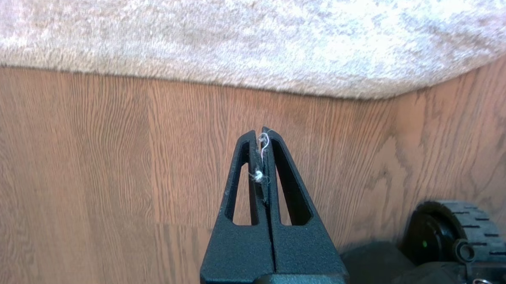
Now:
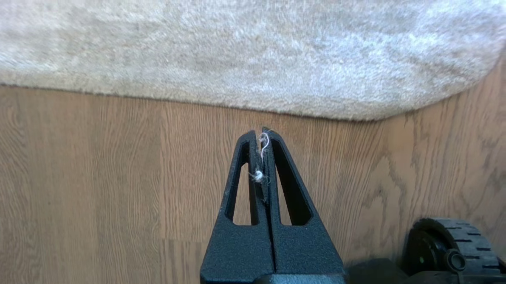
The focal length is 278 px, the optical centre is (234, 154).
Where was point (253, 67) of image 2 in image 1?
[249, 39]
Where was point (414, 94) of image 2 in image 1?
[430, 69]
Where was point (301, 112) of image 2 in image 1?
[302, 91]
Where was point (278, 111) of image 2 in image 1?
[277, 89]
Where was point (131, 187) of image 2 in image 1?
[121, 173]
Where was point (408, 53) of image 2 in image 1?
[427, 21]
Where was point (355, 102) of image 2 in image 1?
[363, 79]
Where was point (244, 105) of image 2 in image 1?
[240, 83]
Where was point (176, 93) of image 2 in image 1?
[163, 70]
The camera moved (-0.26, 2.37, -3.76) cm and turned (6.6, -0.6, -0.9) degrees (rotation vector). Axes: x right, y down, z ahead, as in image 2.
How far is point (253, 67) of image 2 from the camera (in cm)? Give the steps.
In image 1: (249, 39)
Lens distortion: small
With the camera's turn undone = (249, 39) rotated by (-6.6, 0.6, 0.9) degrees = (253, 75)
Parallax in y = 75 - 67 = 8 px, too small to triangulate
Depth by eye ≈ 44.3 cm
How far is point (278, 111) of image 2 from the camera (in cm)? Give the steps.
In image 1: (277, 89)
Lens distortion: small
With the camera's turn undone = (277, 89) rotated by (-6.6, 0.6, 0.9) degrees = (280, 123)
Parallax in y = 123 - 111 = 12 px
Pixels from centre = 123 - 154 = -31 px
Depth = (focal length × move down - pixels from centre × move ahead) / parallax = (278 × 2.37 - (-31) × (-3.76)) / 12 = (658.86 - 116.56) / 12 = 542.3 / 12 = 45.2 cm
